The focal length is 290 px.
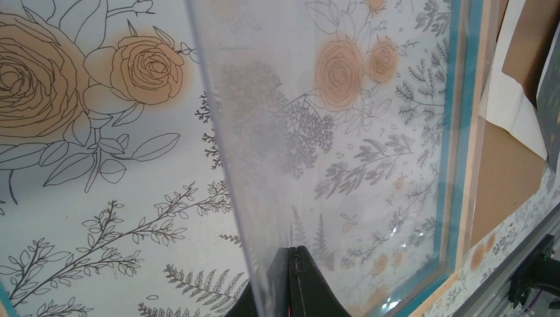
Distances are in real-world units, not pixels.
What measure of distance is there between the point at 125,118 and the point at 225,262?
8.7cm

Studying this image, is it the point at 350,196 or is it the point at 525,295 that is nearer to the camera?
the point at 350,196

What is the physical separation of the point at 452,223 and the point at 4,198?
0.322 m

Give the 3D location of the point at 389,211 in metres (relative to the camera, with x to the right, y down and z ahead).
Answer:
(0.088, 0.044, 0.231)

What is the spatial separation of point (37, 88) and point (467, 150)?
0.292m

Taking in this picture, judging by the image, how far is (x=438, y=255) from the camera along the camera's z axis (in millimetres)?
292

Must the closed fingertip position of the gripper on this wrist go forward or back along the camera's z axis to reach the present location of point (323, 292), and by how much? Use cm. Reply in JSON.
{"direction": "back", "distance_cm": 3.4}

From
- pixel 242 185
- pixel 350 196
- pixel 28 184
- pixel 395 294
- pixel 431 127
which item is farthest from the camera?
pixel 395 294

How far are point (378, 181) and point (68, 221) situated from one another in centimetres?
18.7

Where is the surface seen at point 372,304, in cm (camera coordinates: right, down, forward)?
(8.0, 12.7, 24.7)

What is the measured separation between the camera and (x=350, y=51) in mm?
171

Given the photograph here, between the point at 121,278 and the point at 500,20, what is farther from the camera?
the point at 500,20

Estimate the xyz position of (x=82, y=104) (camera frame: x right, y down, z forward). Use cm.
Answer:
(-7.1, -1.9, 10.2)

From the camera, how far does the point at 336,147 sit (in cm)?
18.1

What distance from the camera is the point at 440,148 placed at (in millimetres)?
258

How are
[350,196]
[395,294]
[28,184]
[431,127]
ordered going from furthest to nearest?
[395,294]
[431,127]
[350,196]
[28,184]

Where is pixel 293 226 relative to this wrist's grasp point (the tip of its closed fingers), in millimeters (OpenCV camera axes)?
(6, 7, 78)

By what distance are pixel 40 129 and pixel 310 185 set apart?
0.129m

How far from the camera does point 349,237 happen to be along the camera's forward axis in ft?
0.681

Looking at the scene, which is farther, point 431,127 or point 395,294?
point 395,294

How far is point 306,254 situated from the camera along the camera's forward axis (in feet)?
0.269

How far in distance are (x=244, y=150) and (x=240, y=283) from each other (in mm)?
75

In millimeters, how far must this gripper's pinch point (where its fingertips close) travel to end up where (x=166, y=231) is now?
63

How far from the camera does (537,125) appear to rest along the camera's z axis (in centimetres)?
39.4

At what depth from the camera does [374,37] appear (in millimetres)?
181

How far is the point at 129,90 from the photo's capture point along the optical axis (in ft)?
0.358

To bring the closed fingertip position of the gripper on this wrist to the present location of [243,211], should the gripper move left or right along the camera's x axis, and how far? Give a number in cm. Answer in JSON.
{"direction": "left", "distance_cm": 2.2}
